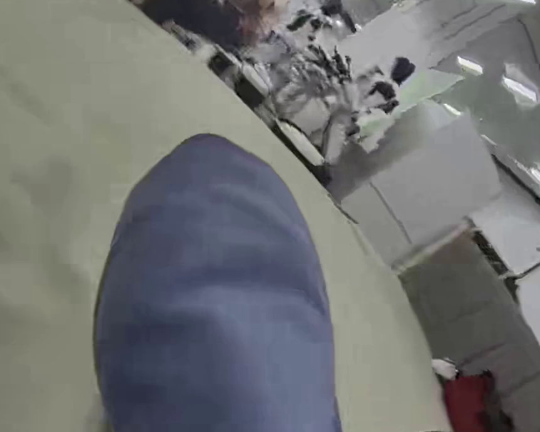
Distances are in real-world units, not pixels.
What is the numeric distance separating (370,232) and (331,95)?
1.40 metres

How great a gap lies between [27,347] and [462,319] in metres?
1.27

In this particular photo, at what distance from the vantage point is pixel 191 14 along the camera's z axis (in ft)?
5.50

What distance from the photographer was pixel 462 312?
1.11 meters

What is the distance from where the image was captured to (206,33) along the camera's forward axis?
1.75 metres

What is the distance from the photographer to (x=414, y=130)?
340.9cm

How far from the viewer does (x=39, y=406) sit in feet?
0.35

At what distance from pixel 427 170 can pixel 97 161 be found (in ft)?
11.27

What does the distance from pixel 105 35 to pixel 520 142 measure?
9.14 meters

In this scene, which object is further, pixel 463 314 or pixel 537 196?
pixel 537 196

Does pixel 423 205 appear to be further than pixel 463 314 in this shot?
Yes

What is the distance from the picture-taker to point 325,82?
3427 millimetres

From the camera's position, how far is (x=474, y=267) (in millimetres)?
1184

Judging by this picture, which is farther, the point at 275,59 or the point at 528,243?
the point at 528,243

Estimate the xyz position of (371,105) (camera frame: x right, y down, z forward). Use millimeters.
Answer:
(850, -958, 2911)

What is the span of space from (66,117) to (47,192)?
0.10 m

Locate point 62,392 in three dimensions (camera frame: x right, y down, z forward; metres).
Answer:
(-0.088, 0.071, 0.119)

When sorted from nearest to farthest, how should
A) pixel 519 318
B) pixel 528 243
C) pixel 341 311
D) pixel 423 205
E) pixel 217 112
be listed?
pixel 341 311
pixel 217 112
pixel 519 318
pixel 423 205
pixel 528 243

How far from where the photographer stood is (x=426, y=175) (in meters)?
3.27

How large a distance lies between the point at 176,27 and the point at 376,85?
1.76 metres

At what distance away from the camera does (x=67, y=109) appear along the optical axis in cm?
25.9

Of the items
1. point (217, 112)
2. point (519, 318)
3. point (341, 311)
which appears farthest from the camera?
point (519, 318)

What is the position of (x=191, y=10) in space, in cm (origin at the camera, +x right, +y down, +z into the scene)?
(-36.6, -108.7, 166.6)
